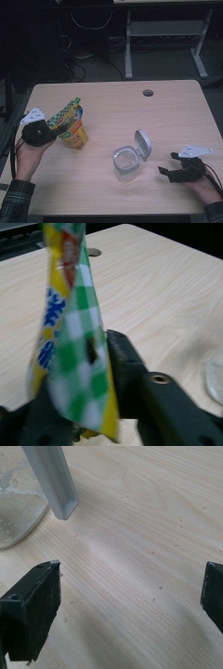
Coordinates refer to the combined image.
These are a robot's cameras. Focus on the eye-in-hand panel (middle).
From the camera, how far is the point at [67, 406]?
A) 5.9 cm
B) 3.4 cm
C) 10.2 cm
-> A
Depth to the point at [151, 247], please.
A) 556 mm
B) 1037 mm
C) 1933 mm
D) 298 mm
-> A
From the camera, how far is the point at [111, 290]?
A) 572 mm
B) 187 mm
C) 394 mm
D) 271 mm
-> C
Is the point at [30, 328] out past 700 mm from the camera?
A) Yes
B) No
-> B
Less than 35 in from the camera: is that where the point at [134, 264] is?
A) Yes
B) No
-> A
